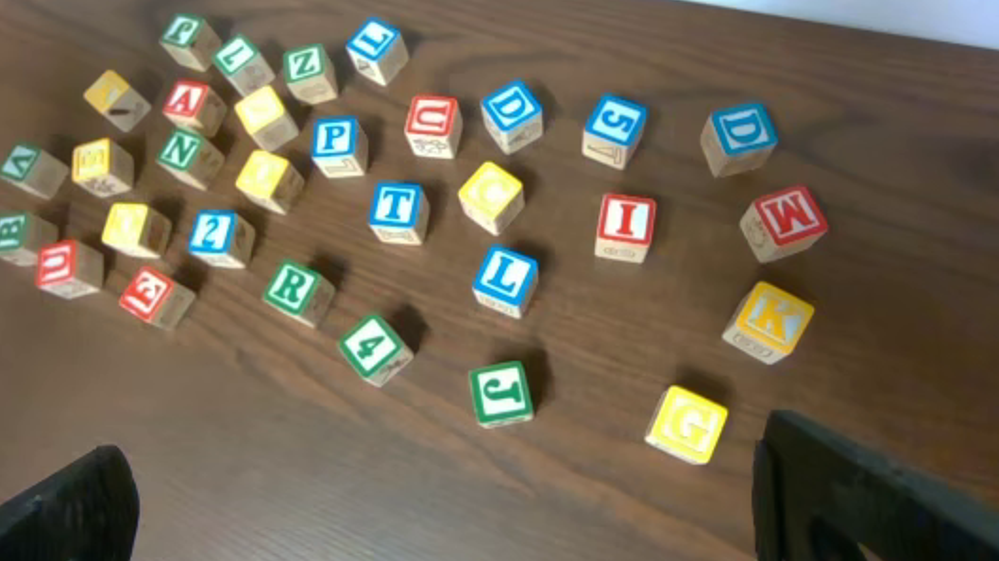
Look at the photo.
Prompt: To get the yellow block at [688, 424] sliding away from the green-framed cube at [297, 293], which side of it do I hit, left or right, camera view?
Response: left

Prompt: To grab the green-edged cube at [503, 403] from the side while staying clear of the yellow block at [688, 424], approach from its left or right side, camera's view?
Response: left

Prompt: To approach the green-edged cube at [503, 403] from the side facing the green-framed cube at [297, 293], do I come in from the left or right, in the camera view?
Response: left

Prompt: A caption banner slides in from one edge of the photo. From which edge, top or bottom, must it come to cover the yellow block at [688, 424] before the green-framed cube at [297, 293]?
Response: bottom

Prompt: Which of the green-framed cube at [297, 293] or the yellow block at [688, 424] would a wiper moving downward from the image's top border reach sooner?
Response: the green-framed cube

